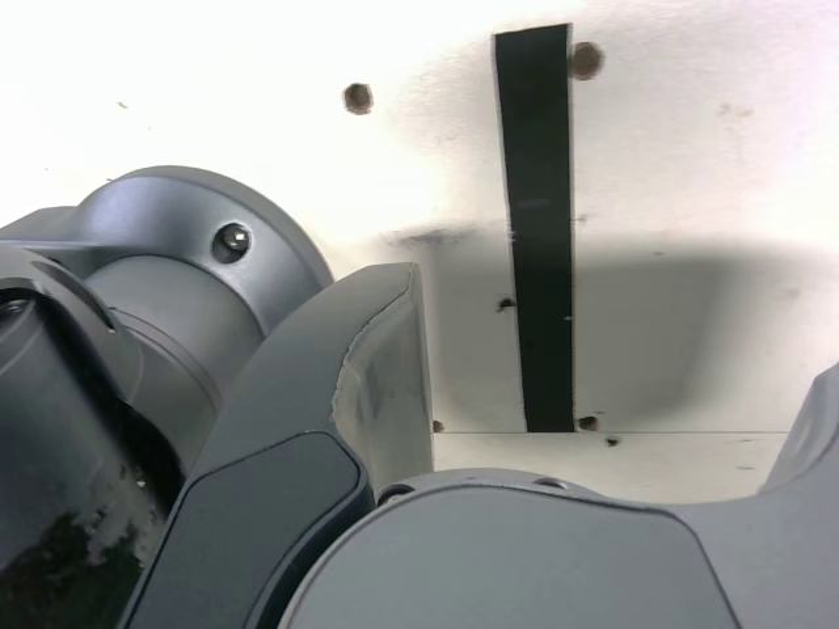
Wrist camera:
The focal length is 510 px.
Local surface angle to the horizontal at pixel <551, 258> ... 0 degrees
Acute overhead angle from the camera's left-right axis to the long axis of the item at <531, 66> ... 80 degrees
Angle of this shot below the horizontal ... 55 degrees
